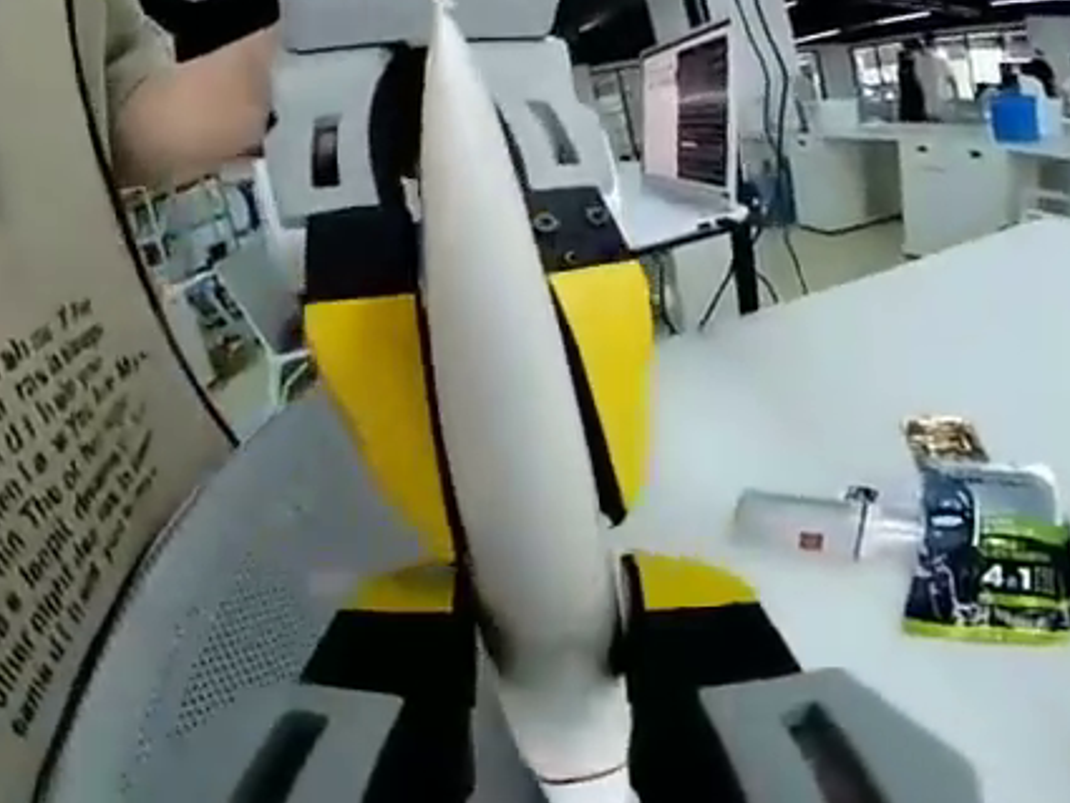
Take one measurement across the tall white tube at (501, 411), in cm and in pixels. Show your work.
Actual size ≈ 2.0 cm
Endpoints: (440, 425), (573, 395)
Size in the image = √((573 - 440)² + (425 - 395)²) = 136 px
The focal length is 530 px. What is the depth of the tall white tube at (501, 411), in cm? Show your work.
Distance = focal length × actual size / size in the image = 530 × 2.0 / 136 = 7.8 cm
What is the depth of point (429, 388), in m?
0.086
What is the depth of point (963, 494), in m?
0.266
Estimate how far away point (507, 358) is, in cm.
7.4
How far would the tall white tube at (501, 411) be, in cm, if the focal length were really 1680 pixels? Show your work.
Distance = focal length × actual size / size in the image = 1680 × 2.0 / 136 = 24.7 cm
